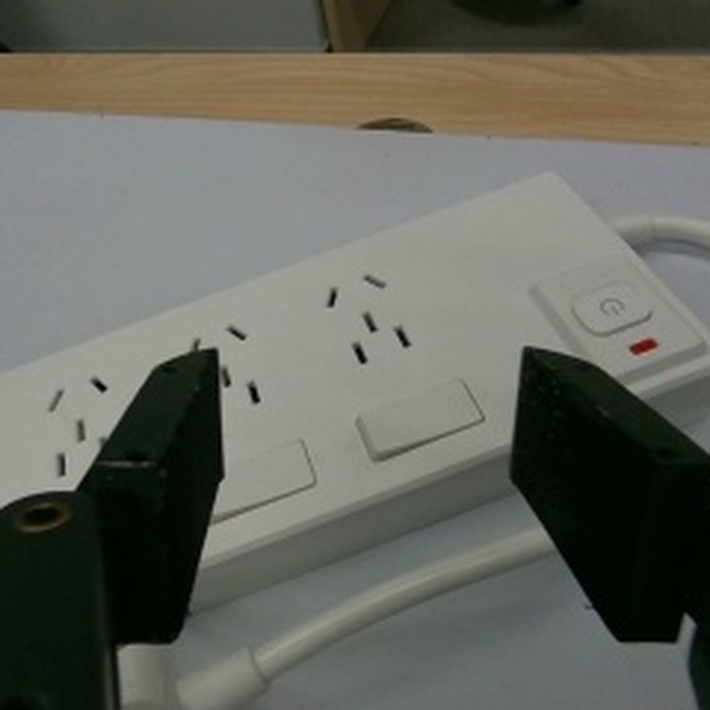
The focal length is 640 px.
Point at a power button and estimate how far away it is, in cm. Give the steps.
Location: (616, 306)
Opposite edges: (580, 319), (647, 297)
Apparent size = √((647 − 580)² + (319 − 297)²) = 71 px
Actual size ≈ 1.9 cm
Distance = focal length × actual size / apparent size = 640 × 1.9 / 71 = 17.1 cm
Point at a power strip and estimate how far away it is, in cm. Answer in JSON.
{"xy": [371, 338], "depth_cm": 18.0}
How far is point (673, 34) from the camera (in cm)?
133.5
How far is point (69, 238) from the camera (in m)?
0.280
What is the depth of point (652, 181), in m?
0.228
